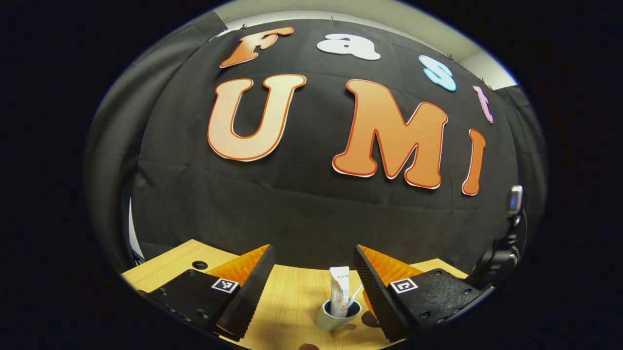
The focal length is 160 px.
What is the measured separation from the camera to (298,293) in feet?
1.04

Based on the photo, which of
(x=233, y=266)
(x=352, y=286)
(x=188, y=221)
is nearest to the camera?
(x=233, y=266)

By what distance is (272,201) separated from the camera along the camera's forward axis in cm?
42.3

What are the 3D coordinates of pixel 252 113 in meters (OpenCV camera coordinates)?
(-0.178, -0.220, 0.404)

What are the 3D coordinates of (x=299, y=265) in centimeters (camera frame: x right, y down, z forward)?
(-4.4, 34.1, 45.5)

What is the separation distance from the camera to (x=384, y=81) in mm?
387

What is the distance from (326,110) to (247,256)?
1.368 ft

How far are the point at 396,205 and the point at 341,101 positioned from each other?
1.264 ft

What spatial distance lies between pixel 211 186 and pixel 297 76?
1.584 ft

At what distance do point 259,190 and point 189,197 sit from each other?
29.7cm

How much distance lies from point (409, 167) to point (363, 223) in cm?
23.1

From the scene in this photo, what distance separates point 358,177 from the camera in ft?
1.32

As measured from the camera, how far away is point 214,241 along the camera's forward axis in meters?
0.45

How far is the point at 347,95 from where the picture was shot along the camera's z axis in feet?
1.28

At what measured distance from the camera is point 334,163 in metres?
0.40

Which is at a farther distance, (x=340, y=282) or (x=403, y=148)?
(x=403, y=148)

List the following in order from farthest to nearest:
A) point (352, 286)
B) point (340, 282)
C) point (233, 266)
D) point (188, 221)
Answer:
1. point (188, 221)
2. point (352, 286)
3. point (340, 282)
4. point (233, 266)

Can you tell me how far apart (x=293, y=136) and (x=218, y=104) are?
1.011 feet

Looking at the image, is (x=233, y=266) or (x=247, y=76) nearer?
(x=233, y=266)

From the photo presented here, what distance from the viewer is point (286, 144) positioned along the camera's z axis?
40.4cm

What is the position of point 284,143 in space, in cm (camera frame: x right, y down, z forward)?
(-7.4, -10.6, 40.4)

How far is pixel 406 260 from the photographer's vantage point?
1.479ft
